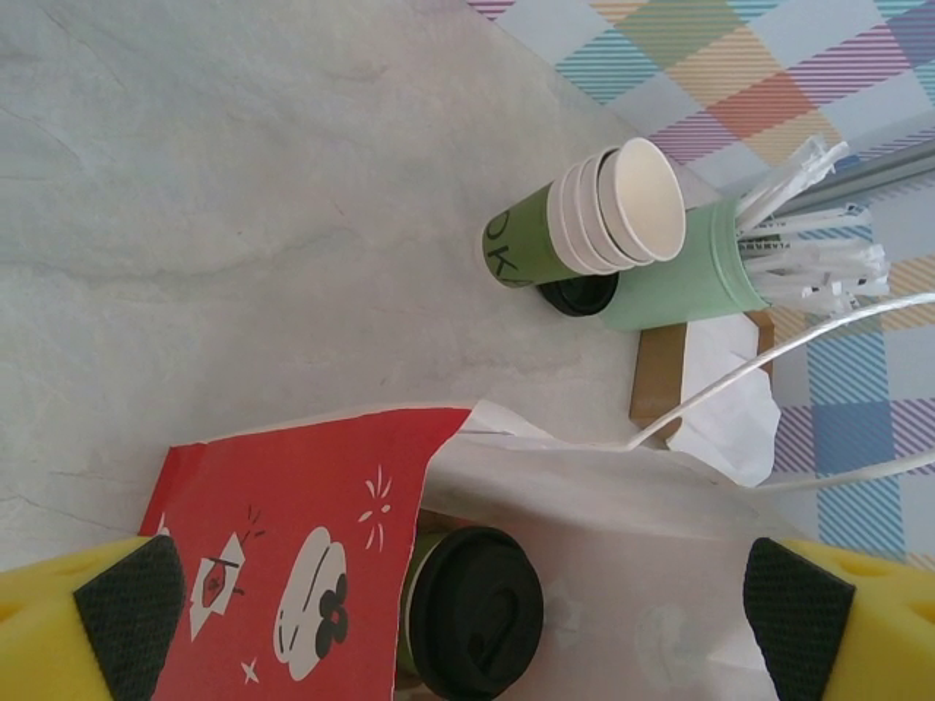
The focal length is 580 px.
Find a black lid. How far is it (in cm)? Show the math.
Location: (478, 609)
Endpoints: (411, 614), (542, 614)
Size in the image = 542 - 411 = 131 px
Real size ≈ 7.3 cm
Depth = focal length × real size / size in the image = 580 × 7.3 / 131 = 32.3 cm
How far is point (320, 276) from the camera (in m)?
0.402
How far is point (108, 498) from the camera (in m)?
0.303
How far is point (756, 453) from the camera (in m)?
0.665
